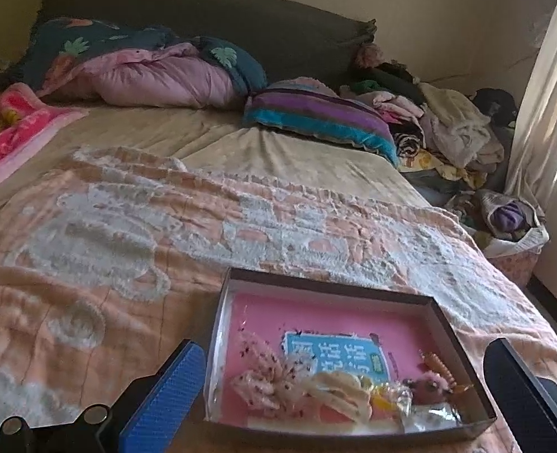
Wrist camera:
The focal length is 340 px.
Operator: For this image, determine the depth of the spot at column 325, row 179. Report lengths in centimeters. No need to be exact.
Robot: 92 centimeters
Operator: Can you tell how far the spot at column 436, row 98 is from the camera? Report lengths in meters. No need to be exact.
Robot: 1.78 meters
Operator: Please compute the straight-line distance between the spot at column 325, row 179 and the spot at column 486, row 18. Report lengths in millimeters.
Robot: 2273 millimeters
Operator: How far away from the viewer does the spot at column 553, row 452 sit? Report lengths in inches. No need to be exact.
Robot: 2 inches
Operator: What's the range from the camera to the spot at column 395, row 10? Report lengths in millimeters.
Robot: 1905 millimeters
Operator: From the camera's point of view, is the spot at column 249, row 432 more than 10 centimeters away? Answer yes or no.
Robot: Yes
